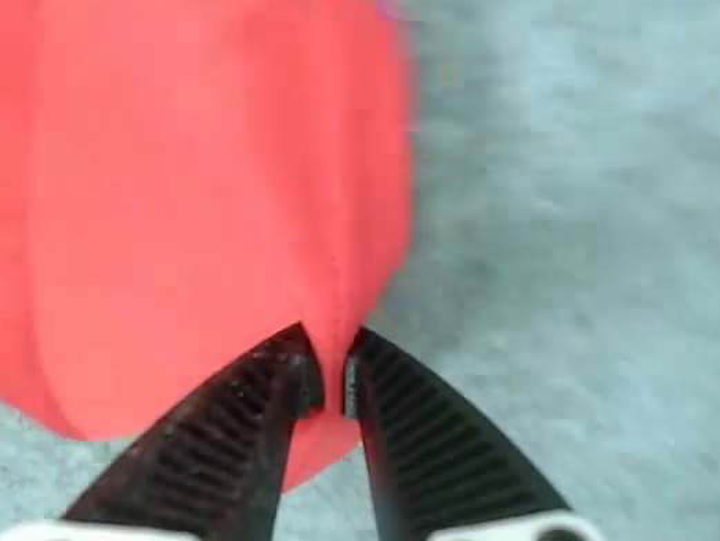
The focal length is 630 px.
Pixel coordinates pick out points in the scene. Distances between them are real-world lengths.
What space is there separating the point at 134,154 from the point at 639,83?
105 mm

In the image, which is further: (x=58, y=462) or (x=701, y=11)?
(x=58, y=462)

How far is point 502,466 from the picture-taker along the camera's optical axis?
0.304 ft

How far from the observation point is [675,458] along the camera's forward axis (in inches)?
7.13

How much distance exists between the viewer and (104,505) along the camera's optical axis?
0.273 feet

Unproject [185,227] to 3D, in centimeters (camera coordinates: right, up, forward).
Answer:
(-4.0, 1.0, 14.5)

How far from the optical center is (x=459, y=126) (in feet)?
0.427

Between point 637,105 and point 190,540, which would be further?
point 637,105

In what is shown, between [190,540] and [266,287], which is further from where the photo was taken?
[266,287]

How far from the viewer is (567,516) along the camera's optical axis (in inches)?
3.17

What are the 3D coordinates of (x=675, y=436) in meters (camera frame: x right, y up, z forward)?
(0.088, -0.046, 0.176)

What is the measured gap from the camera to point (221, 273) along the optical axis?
14.9 centimetres

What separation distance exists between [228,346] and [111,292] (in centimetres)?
3.2

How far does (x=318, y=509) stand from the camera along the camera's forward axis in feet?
0.682

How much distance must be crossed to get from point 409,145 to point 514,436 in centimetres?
9.5

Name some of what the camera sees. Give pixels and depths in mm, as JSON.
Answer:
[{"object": "red shirt", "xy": [170, 169], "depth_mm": 137}]

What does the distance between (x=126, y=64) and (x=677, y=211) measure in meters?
0.120

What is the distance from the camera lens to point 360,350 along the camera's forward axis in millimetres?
128
